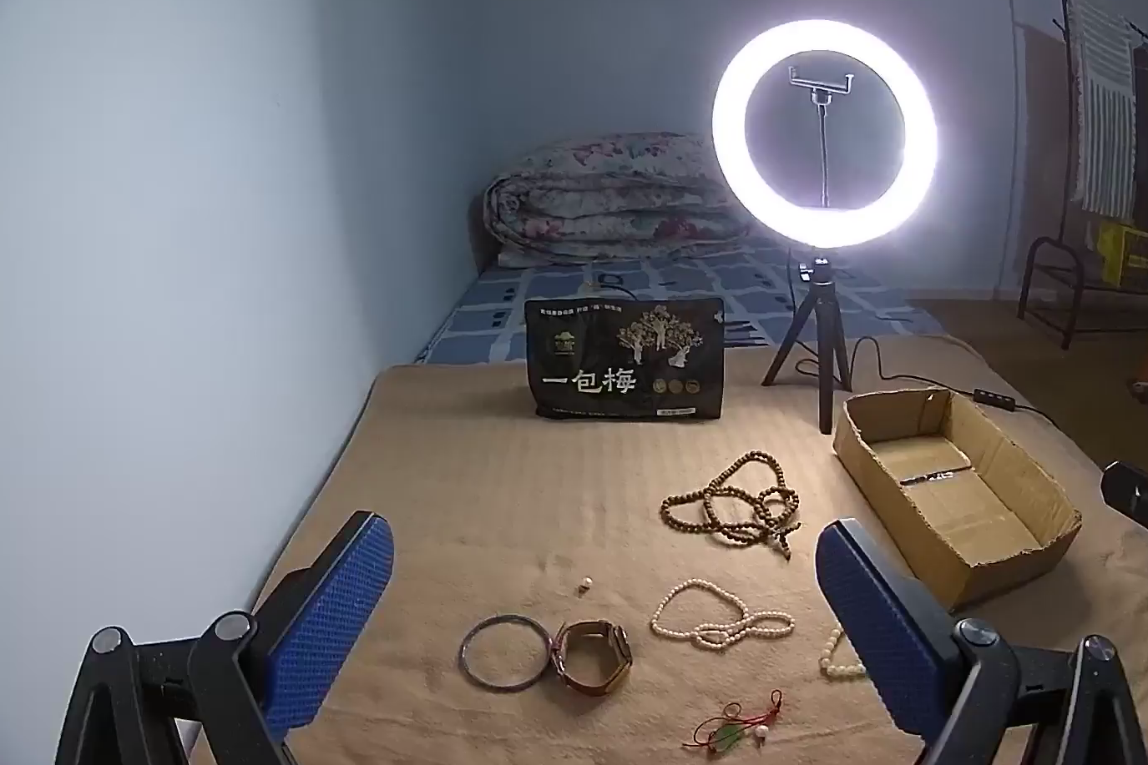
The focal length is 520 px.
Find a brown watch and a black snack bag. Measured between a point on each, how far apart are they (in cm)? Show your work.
Brown watch: at (593, 655), depth ≈ 34.0 cm
Black snack bag: at (624, 359), depth ≈ 61.1 cm
Offset across the image ≈ 22.9 cm
Depth offset = 61.1 − 34.0 = 27.1 cm
Distance = √(offset across the image² + depth offset²) = √(22.9² + 27.1²) = 35.5 cm
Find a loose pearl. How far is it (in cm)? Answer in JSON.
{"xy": [586, 585], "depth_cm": 40.0}
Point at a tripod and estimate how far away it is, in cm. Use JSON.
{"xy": [825, 314], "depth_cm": 57.0}
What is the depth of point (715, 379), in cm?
59.9
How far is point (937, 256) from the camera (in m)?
1.801
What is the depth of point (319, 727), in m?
0.267
